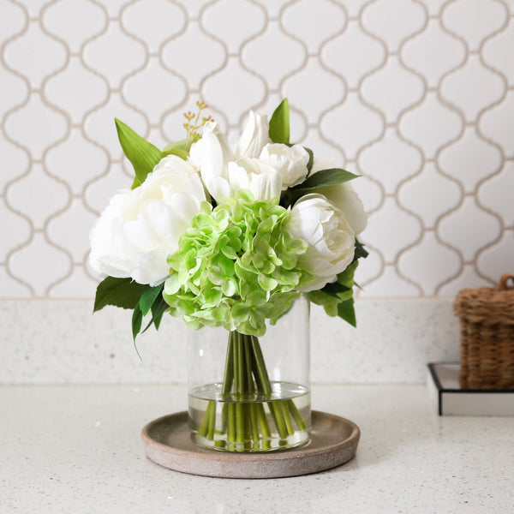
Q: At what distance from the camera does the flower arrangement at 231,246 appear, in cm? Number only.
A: 90.0
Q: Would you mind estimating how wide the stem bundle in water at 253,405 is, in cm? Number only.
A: 11.0
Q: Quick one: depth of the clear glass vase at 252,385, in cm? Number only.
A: 99.9
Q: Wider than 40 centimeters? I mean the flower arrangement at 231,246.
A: nope
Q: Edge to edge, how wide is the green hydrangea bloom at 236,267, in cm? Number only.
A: 12.9
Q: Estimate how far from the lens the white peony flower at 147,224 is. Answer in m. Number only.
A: 0.916
